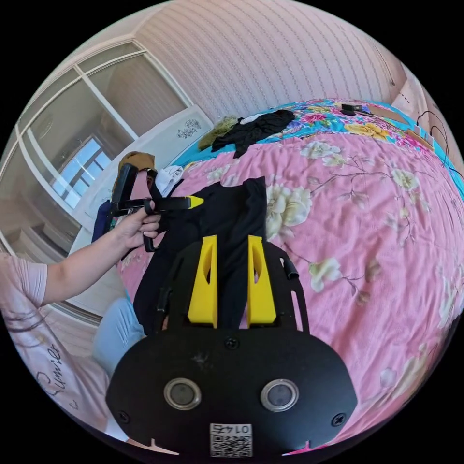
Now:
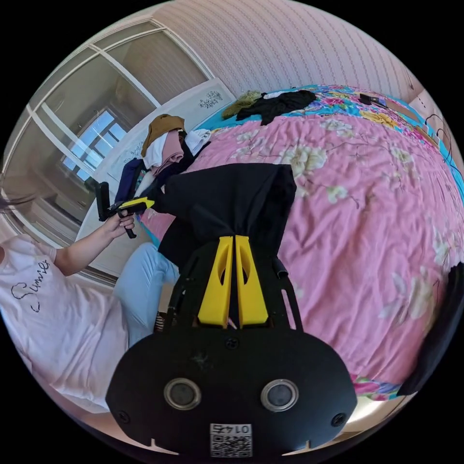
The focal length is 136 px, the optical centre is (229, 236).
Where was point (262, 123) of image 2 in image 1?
[235, 155]
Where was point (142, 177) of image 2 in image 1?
[116, 220]
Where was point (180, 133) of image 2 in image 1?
[149, 173]
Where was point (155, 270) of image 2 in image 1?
[131, 331]
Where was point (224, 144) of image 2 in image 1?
[194, 183]
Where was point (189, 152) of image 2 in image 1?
[159, 195]
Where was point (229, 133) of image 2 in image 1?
[201, 169]
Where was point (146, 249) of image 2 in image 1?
[120, 306]
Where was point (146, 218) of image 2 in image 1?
[121, 269]
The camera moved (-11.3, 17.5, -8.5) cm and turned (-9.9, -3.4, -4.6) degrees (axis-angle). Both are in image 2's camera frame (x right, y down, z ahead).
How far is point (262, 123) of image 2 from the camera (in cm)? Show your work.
In image 1: (235, 155)
Lens distortion: too large to triangulate
Depth ≈ 78.7 cm
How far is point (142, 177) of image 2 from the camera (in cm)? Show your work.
In image 1: (116, 220)
Lens distortion: too large to triangulate
Depth ≈ 107.4 cm
